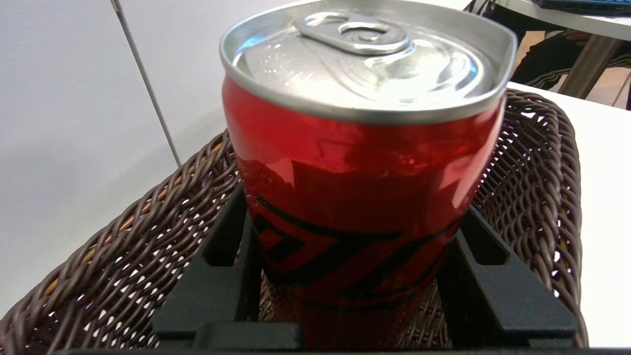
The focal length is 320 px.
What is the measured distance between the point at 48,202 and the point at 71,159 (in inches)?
1.39

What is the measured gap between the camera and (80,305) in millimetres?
152

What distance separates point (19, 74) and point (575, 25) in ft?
2.47

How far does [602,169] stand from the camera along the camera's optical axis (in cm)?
32.8

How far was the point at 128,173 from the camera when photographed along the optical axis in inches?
10.69

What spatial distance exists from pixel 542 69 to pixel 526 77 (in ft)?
0.18

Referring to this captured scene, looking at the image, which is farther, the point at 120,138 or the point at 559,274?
the point at 120,138

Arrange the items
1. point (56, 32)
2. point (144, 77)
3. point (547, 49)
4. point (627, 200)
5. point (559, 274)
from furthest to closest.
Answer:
point (547, 49)
point (627, 200)
point (144, 77)
point (56, 32)
point (559, 274)

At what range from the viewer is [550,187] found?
0.498ft

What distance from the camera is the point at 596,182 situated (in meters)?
0.32

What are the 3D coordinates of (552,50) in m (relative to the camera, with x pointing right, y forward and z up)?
(0.767, 1.006, 0.400)

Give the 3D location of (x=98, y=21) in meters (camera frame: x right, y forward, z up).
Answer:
(-0.142, 0.208, 0.101)

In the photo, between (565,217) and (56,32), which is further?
(56,32)

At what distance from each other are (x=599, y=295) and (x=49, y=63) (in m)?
0.41

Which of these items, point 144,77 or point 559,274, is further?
point 144,77

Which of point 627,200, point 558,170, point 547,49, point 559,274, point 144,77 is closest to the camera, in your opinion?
point 559,274

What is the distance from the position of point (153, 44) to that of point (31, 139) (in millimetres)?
105

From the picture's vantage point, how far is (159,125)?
278mm

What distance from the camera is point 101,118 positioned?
0.770 ft

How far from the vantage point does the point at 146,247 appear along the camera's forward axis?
0.18m

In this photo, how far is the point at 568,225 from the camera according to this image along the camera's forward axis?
137 millimetres

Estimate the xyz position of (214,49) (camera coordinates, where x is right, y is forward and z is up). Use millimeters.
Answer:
(-91, 293, 116)

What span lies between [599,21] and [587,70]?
0.30 m
